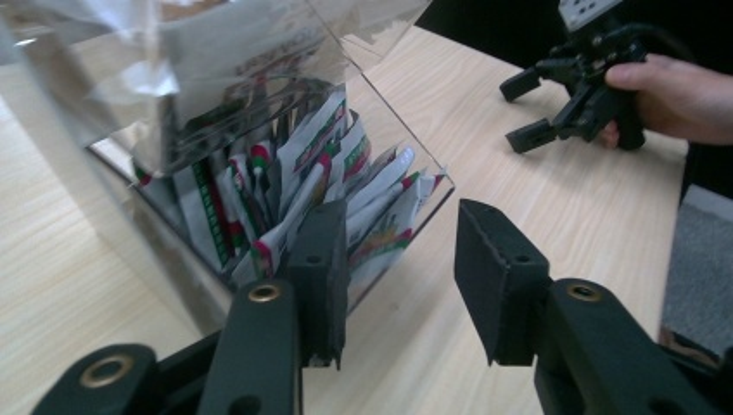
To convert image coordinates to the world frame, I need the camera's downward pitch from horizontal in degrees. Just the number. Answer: 48
